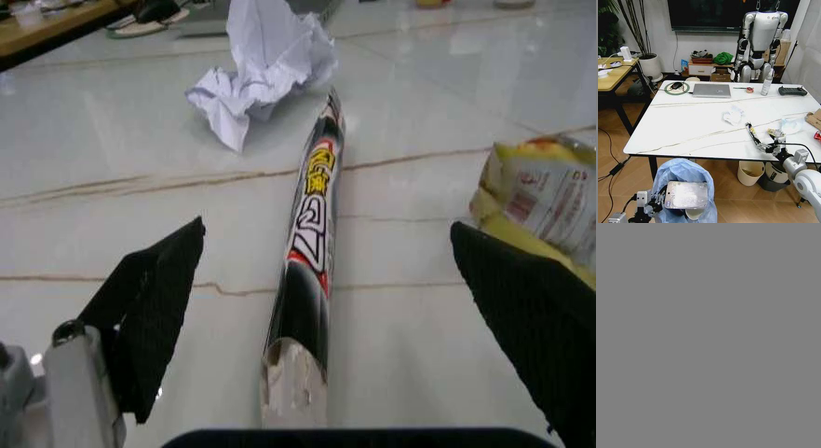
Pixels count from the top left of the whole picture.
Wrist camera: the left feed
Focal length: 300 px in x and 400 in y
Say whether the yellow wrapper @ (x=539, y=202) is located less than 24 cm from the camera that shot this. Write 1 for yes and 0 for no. 1
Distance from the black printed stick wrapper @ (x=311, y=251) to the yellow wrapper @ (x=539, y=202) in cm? 10
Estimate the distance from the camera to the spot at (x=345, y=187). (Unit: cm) 22
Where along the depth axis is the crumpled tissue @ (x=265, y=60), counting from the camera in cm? 33
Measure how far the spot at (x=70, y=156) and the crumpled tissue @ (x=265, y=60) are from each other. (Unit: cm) 22
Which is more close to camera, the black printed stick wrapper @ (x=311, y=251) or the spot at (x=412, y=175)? black printed stick wrapper @ (x=311, y=251)
